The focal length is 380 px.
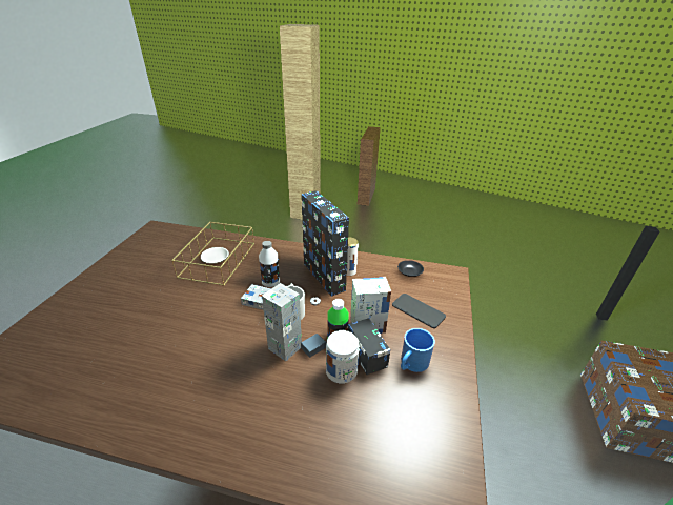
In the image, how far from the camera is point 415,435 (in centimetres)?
85.4

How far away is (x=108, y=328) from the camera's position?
1.10 m

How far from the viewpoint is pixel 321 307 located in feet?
3.92

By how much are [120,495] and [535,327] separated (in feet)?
7.51

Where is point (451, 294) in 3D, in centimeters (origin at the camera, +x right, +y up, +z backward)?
(38.7, -14.0, -126.1)

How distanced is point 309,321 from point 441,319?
1.320 ft

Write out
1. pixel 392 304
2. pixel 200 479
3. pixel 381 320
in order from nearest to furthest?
pixel 200 479, pixel 381 320, pixel 392 304

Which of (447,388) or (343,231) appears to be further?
(343,231)

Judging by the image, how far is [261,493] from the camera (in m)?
0.75

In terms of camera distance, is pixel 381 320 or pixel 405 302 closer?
pixel 381 320

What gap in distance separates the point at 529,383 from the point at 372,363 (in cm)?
141.4

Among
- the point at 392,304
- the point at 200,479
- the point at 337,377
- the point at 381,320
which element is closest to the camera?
the point at 200,479

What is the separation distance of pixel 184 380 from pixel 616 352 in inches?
75.59

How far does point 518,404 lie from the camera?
1.86 metres

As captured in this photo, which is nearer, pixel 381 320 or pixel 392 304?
pixel 381 320

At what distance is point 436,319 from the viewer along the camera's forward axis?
1.15 m

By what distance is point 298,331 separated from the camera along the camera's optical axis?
1.01m

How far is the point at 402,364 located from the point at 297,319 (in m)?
0.29

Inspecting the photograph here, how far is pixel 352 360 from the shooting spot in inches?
36.15

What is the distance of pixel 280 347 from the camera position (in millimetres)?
1001

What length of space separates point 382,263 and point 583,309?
5.917 ft

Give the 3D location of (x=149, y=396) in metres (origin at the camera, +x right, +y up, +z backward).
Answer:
(-0.459, -0.353, -0.923)

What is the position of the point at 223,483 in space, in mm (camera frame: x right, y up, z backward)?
(-230, -469, -762)
